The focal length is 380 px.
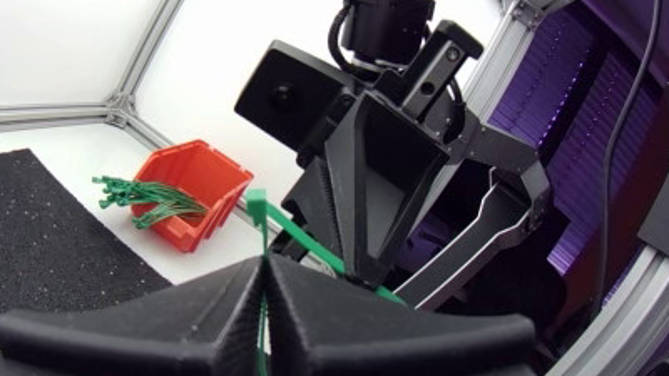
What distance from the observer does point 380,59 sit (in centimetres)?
23.7

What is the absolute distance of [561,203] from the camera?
2.39m

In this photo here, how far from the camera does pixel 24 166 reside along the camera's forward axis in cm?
46.3

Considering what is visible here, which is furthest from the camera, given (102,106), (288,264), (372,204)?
(102,106)

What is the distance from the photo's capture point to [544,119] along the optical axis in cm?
243.7

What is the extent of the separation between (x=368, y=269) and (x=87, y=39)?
815 mm

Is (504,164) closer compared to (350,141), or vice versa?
(350,141)

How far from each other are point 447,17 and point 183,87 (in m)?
0.64

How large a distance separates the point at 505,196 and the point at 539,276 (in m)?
1.09

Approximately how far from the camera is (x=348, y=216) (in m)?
0.13

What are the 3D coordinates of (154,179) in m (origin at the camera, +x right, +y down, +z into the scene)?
(-0.315, -0.012, 0.615)

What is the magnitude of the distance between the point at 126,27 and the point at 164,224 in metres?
0.51

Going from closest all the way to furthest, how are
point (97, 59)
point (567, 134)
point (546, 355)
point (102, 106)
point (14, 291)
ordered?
1. point (14, 291)
2. point (97, 59)
3. point (102, 106)
4. point (546, 355)
5. point (567, 134)

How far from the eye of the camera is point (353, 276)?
0.358ft

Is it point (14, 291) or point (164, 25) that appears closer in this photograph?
point (14, 291)

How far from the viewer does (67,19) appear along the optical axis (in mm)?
548

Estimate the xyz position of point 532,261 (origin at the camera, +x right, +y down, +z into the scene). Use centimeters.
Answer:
(78.1, 29.1, 131.9)

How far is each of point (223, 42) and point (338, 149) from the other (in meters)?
0.78

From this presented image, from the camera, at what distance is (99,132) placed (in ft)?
2.47

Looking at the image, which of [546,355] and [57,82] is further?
[546,355]

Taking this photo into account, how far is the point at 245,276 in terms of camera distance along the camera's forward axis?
84 mm

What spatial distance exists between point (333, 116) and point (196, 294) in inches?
5.40

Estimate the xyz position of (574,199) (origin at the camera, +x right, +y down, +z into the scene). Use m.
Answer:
(1.768, 0.116, 2.372)
